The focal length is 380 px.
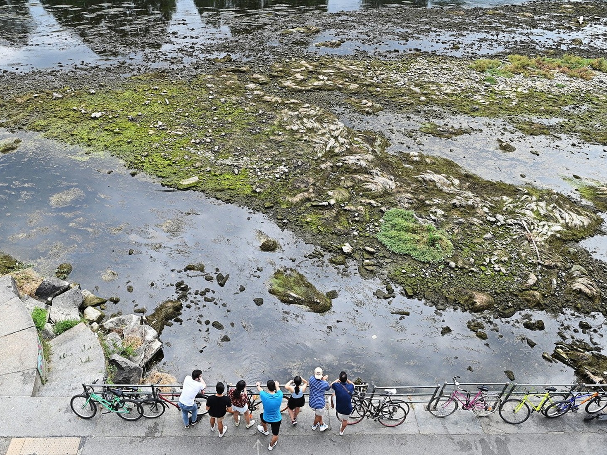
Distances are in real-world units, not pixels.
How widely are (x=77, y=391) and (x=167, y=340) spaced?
13.0 ft

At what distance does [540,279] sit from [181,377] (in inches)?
660

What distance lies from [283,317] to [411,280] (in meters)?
6.39

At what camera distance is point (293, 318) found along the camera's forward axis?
653 inches

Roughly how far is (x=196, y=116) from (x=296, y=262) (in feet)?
58.6

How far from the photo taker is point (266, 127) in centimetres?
2947

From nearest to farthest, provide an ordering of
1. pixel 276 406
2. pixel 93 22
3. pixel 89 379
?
1. pixel 276 406
2. pixel 89 379
3. pixel 93 22

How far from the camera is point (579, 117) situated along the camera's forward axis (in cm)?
3269

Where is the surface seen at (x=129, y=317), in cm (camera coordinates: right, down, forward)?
(-723, 375, 1563)

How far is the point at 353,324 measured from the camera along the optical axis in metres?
16.5

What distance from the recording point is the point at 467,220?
21157mm

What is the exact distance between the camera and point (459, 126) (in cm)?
3101

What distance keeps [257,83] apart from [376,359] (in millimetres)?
29803

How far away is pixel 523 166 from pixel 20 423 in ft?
98.4

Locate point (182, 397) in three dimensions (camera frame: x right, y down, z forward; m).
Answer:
(-3.19, 4.51, 9.94)

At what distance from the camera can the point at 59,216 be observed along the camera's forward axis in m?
21.4

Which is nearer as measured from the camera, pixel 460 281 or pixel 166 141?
pixel 460 281

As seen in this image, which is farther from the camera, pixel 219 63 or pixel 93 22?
pixel 93 22

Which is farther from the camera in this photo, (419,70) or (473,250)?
(419,70)

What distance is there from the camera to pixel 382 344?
15702 mm

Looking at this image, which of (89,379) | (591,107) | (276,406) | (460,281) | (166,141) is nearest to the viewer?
(276,406)

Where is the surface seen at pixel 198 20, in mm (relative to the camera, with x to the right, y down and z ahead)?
(-15987, -31382, 57051)

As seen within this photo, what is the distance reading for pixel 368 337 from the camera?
15955 mm
